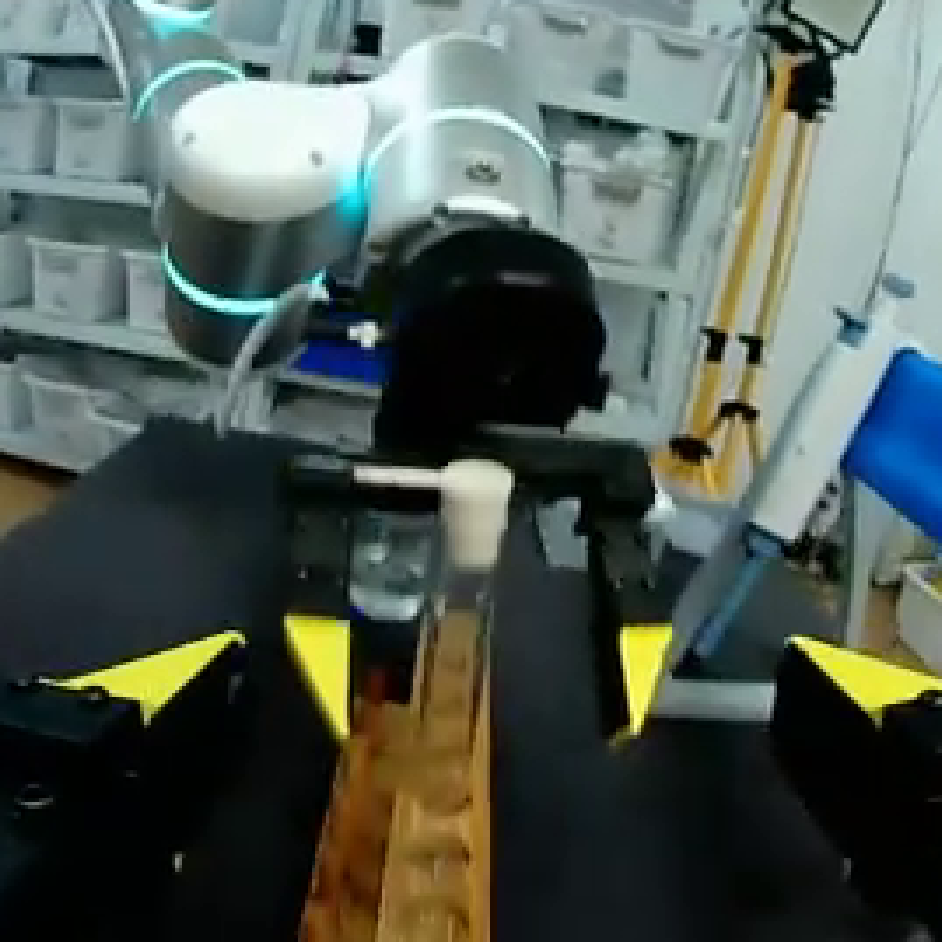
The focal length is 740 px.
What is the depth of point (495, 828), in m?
0.329
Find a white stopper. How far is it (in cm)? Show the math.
Position in the image: (478, 488)
Edges: (478, 460), (478, 569)
Size in the image = 569 - 460 = 109 px
Physical size ≈ 3.1 cm
Depth = focal length * physical size / size in the image = 740 * 3.1 / 109 = 21.0 cm
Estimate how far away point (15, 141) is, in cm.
176.5
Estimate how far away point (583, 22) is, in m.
1.741
